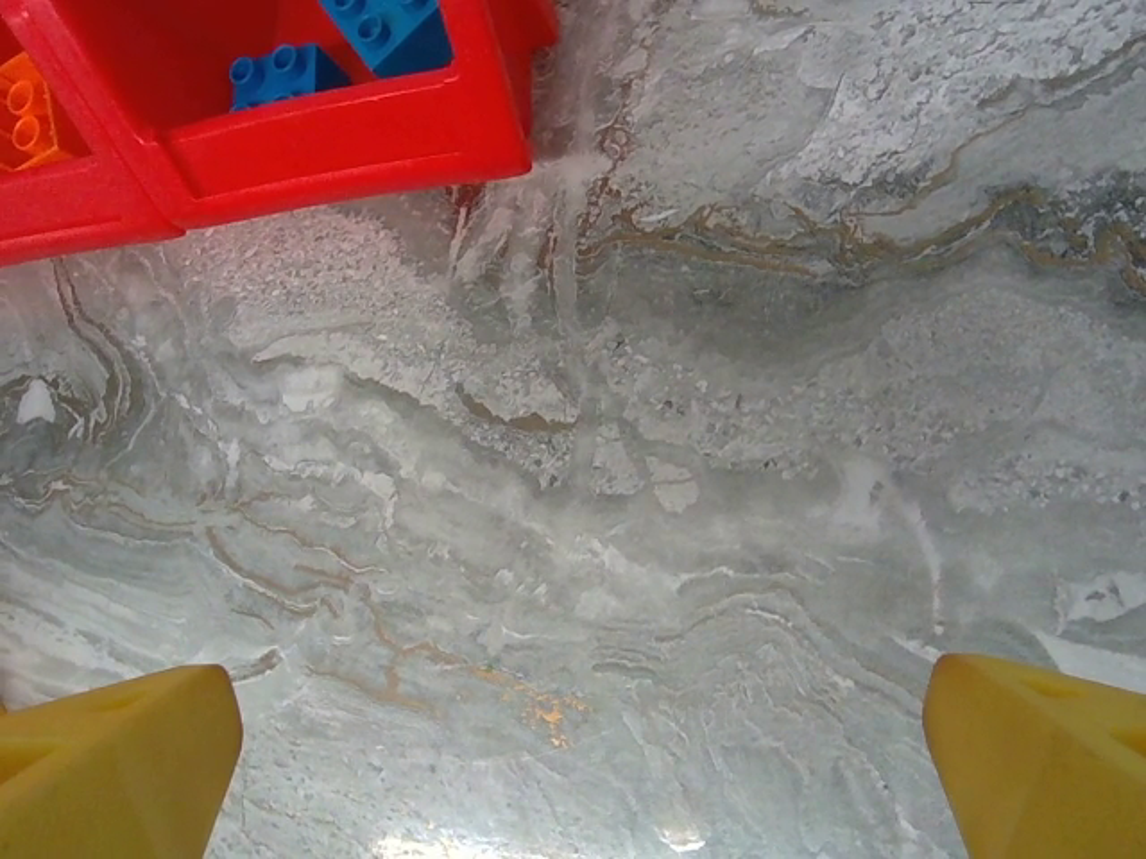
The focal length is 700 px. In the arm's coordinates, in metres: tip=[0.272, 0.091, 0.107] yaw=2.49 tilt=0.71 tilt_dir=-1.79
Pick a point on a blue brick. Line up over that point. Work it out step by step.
Blue brick: at (296, 70)
Where the gripper would land: (704, 630)
Offset right in the picture ≈ -0.112 m
Offset up in the picture ≈ 0.171 m
Picture right, in the arm's axes = (cos(yaw), sin(yaw)) = (cos(2.49), sin(2.49)) = (-0.795, 0.606)
Picture up, in the arm's axes = (-sin(yaw), cos(yaw)) = (-0.606, -0.795)
Move = offset right × picture right + offset up × picture up = -0.112 × (-0.795, 0.606) + 0.171 × (-0.606, -0.795) = (-0.015, -0.204) m
Goal = tip + move = (0.272, 0.091) + (-0.015, -0.204) = (0.257, -0.113) m
Distance to move = √((-0.015)² + (-0.204)²) = 0.205 m
Lined up to begin with (within 0.02 m)? 0.205 ≥ 0.02, so no
